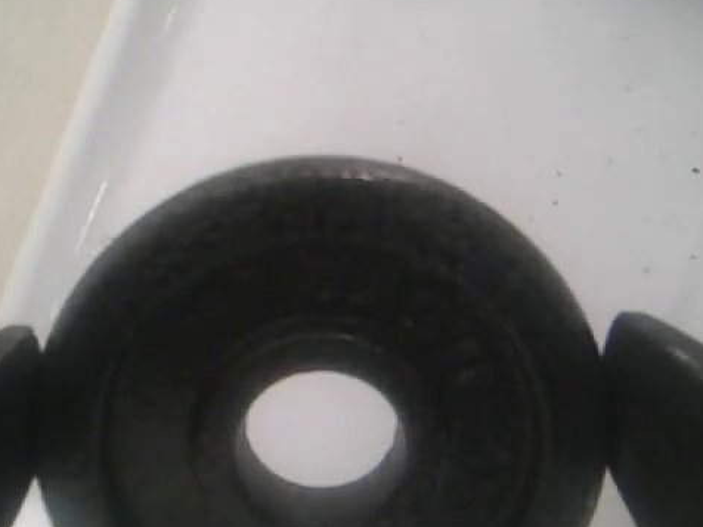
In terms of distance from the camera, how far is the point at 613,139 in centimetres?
21.7

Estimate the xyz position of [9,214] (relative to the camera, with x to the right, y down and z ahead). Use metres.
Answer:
(-0.112, -0.016, 0.235)

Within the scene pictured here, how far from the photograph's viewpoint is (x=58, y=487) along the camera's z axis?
4.08 inches

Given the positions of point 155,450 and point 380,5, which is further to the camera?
point 380,5

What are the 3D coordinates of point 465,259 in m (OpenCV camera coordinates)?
(0.016, -0.001, 0.102)

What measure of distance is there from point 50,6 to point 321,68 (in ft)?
0.291

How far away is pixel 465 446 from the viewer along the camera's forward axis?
10.7 cm

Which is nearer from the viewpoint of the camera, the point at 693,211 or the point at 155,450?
the point at 155,450

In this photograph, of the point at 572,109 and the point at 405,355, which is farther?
the point at 572,109

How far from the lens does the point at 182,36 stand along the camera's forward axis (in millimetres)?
223

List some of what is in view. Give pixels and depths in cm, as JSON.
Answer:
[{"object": "black plate", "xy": [470, 363], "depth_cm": 10.5}]

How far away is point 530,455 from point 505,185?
127 millimetres

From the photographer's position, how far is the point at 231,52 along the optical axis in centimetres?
22.2

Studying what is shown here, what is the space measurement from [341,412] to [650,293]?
0.100m

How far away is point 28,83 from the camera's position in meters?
0.229

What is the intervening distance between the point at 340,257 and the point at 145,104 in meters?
0.149

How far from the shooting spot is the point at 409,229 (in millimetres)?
101

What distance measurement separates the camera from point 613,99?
215 mm
